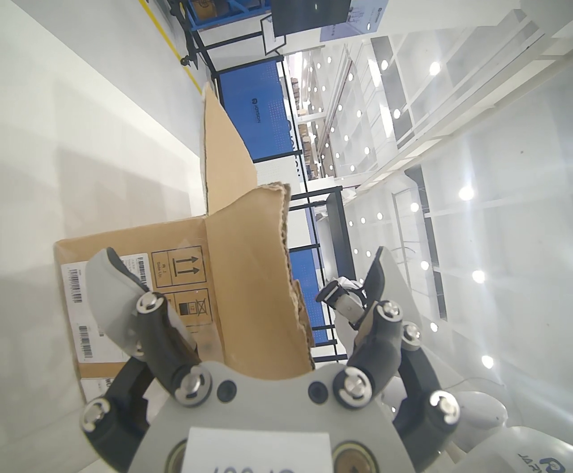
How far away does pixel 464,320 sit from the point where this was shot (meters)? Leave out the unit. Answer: 4.52
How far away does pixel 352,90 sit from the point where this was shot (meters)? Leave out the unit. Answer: 5.10
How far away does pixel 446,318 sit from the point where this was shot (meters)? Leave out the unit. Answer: 4.92
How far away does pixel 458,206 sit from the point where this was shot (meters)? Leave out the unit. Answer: 4.37
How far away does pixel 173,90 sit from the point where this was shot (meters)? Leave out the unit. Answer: 1.91
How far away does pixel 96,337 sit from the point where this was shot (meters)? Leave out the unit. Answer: 0.20
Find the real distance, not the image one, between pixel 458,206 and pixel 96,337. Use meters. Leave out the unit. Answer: 5.89
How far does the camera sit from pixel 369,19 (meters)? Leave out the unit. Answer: 2.50
